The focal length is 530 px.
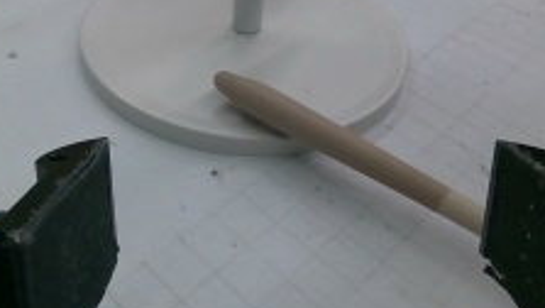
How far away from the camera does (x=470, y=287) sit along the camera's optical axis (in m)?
0.239

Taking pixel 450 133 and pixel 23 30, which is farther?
pixel 23 30

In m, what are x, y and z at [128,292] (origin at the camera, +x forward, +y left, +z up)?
(0.217, 0.060, -0.057)

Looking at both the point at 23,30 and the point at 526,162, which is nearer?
the point at 526,162

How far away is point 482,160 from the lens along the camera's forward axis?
298 millimetres

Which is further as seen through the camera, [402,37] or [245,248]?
[402,37]

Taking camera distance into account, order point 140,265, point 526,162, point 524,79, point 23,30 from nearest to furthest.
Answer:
1. point 526,162
2. point 140,265
3. point 23,30
4. point 524,79

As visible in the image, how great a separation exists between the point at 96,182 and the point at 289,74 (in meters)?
0.236

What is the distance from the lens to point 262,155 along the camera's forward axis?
279 millimetres

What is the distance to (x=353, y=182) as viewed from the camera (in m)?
0.274

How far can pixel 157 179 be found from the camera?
261 mm

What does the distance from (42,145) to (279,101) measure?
12.3 cm

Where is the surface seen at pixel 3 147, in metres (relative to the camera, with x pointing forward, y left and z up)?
(0.263, 0.137, 0.003)

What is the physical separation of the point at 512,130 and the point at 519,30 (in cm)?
12.3

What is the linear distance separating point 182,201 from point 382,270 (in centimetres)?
9.7

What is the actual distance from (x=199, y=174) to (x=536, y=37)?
0.930 feet

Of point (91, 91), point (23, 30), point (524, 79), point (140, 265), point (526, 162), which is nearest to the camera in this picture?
point (526, 162)

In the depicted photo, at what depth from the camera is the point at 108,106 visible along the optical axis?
293mm

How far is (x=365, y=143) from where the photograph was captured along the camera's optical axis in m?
0.252

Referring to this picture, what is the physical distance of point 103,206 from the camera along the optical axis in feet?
0.289

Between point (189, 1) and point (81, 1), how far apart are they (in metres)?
0.078

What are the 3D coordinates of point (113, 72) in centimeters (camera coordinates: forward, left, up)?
(29.6, 9.0, 4.6)

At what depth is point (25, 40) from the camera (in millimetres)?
327
